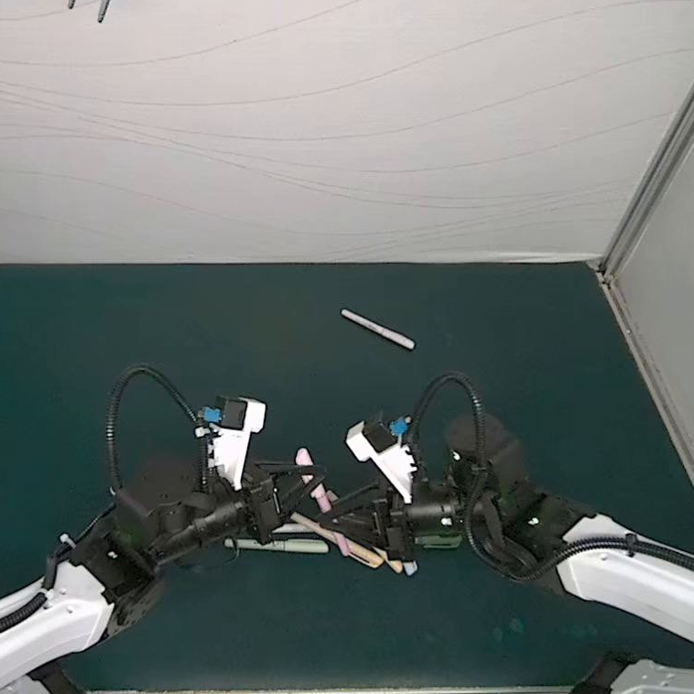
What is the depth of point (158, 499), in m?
0.597
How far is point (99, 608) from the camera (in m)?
0.573
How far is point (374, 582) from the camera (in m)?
0.871
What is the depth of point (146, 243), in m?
1.241
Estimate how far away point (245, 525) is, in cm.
68.7
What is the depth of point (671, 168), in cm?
109.0
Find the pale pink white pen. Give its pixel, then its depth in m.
(380, 328), 1.150 m
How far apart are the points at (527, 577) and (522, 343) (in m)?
0.592
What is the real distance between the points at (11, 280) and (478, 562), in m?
0.954
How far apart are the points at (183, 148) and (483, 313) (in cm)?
59.2
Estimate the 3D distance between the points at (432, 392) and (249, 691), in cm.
43.4
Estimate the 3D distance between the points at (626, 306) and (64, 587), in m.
1.122
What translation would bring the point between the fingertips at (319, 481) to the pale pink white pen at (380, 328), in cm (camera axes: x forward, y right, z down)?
40.3, 13.5, -17.1
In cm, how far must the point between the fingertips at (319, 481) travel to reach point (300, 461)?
3.3
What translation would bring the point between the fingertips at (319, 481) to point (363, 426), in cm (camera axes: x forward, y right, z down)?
-2.9, 4.6, -6.5
